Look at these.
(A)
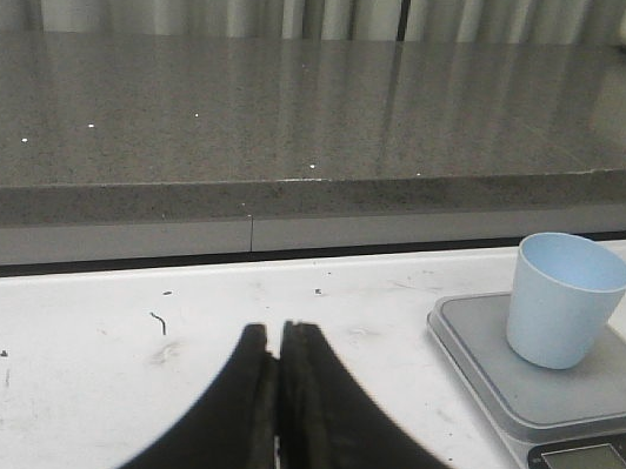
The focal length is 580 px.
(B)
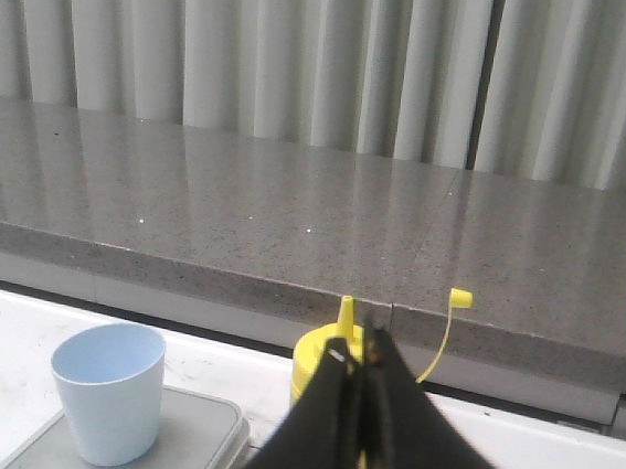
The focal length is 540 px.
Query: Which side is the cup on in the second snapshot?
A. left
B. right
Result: A. left
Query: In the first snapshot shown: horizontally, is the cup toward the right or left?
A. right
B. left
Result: A. right
